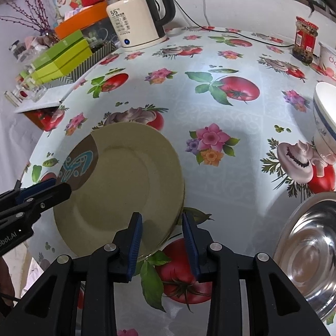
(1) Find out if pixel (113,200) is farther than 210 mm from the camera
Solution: No.
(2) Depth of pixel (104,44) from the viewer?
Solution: 422 mm.
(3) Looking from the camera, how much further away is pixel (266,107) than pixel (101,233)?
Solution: 53 mm.
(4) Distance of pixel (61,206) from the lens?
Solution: 139 mm.
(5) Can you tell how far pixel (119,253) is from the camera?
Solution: 71 mm.
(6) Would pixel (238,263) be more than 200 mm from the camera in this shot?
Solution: No.
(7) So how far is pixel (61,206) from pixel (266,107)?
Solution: 286 mm.
